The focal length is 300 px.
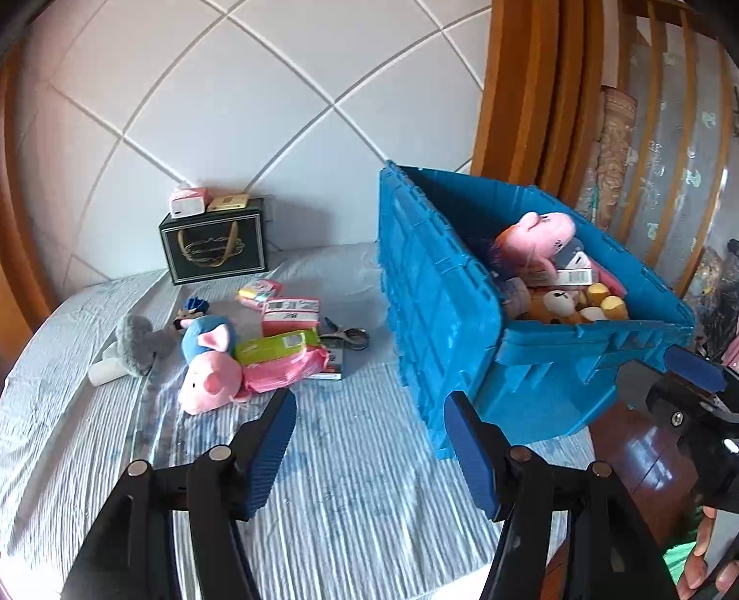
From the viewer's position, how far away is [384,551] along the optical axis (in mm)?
270

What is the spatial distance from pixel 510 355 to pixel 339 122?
740 mm

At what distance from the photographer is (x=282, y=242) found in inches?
33.41

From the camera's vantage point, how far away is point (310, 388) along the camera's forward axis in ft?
1.559

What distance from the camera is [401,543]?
0.917ft

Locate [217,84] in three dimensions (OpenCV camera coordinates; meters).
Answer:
(-0.374, -0.547, 0.526)

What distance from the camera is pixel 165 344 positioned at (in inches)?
19.15

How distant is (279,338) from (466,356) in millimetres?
365

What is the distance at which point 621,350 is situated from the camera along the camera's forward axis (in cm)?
21.7

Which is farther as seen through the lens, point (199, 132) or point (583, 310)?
point (199, 132)

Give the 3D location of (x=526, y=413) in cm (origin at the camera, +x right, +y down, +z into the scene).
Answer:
(18.3, 13.0, 29.4)

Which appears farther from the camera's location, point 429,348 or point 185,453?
point 185,453

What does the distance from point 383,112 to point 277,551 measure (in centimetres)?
95.2

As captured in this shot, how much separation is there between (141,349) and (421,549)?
1.820 feet

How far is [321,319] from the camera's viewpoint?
2.016 feet

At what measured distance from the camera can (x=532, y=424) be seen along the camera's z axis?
327 millimetres

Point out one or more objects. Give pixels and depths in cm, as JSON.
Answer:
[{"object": "bed", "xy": [349, 504], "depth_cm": 32.1}, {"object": "bin", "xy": [446, 300], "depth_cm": 24.1}, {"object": "pig toy", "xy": [208, 373], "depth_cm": 38.5}, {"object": "gift bag", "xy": [213, 247], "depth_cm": 66.2}]

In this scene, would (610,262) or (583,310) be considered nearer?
(583,310)
